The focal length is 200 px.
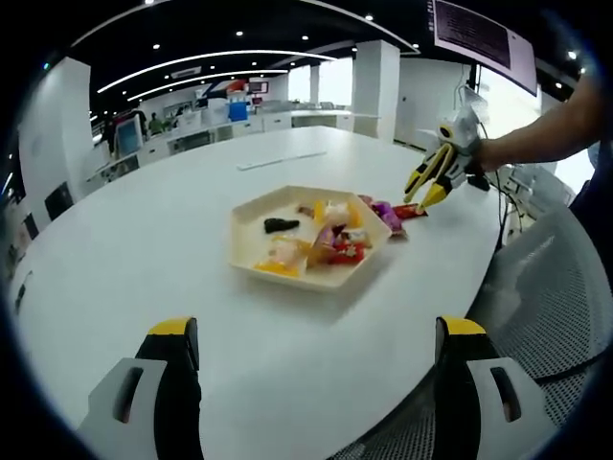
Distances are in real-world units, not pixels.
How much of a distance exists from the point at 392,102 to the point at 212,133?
11.721 ft

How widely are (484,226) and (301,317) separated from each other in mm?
414

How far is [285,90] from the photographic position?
530.1 cm

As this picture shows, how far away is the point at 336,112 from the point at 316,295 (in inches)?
135.90

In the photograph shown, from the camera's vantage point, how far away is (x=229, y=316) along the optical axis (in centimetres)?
18.2

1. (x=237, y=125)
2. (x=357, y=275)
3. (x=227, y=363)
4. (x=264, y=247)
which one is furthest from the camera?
(x=237, y=125)

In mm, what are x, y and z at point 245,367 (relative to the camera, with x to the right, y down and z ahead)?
(-60, 117, 141)

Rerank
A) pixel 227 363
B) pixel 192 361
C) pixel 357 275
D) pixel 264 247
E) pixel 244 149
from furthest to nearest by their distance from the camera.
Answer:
pixel 244 149 > pixel 264 247 > pixel 357 275 > pixel 227 363 > pixel 192 361

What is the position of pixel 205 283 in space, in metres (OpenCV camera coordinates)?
(-0.132, 0.060, 0.215)

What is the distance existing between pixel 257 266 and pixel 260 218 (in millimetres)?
117

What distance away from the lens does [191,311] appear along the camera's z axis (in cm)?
18.0

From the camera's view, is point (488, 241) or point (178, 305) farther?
point (488, 241)

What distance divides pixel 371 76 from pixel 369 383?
4.62 meters

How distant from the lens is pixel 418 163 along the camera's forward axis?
2.079 feet

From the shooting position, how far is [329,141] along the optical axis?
83.4 centimetres

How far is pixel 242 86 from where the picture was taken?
16.865 ft

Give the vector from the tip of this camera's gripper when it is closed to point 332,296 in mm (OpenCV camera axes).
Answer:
(22, 17, 85)

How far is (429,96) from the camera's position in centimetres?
321.4

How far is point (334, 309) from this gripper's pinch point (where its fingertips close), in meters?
0.08

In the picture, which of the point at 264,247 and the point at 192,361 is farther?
the point at 264,247

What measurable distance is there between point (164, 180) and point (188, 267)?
1.571 feet

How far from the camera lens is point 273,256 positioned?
0.723ft

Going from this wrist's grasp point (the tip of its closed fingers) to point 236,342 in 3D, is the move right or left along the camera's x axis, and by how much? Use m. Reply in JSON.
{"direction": "left", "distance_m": 0.071}

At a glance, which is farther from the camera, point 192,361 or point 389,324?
point 389,324

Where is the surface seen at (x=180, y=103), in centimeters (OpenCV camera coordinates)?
(-452.9, -437.4, 466.0)

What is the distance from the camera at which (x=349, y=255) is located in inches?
9.04

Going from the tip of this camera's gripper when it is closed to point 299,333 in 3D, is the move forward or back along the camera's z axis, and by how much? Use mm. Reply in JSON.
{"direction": "forward", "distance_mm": 50}
